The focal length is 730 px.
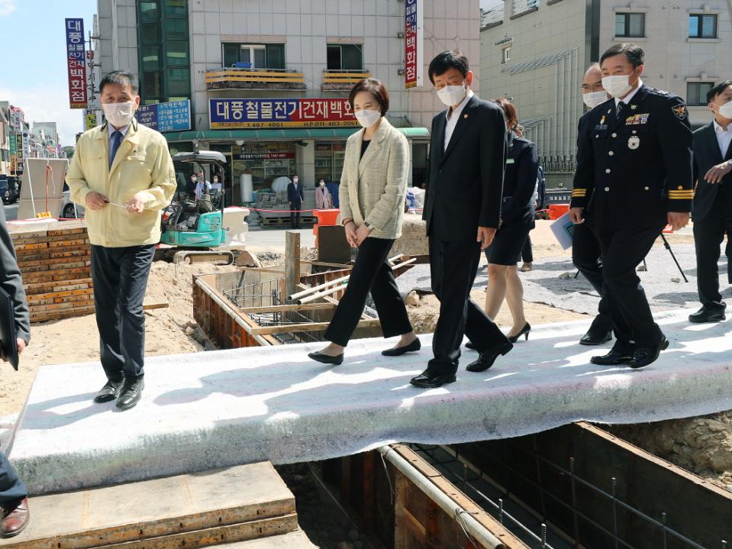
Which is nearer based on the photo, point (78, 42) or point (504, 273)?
point (504, 273)

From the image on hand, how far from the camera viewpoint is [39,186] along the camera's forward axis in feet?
50.5

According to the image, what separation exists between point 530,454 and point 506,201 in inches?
71.5

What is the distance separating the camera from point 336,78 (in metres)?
28.9

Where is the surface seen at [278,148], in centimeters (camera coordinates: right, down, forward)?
(-353, -506, 2936)

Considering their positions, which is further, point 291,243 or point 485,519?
point 291,243

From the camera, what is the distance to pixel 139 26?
1144 inches

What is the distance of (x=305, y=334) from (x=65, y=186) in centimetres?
2169

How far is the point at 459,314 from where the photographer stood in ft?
14.5

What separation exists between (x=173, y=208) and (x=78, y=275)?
19.7 feet

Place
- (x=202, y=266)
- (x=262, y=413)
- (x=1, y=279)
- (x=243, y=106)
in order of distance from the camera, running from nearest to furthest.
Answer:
(x=1, y=279), (x=262, y=413), (x=202, y=266), (x=243, y=106)

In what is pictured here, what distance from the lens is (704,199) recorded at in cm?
617

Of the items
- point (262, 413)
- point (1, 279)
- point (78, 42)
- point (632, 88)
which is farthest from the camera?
point (78, 42)

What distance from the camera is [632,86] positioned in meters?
4.67

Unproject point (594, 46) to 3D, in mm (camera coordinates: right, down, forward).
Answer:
(9658, -9658, 30927)

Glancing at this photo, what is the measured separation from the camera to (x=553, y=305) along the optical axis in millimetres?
8806

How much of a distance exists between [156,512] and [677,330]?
450 cm

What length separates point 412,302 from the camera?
30.5 feet

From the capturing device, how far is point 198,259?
50.0 ft

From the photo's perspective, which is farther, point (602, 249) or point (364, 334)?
point (364, 334)

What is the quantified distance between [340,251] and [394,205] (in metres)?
7.81

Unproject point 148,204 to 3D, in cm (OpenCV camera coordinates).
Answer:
(-121, -39, 408)

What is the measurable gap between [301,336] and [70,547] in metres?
7.33
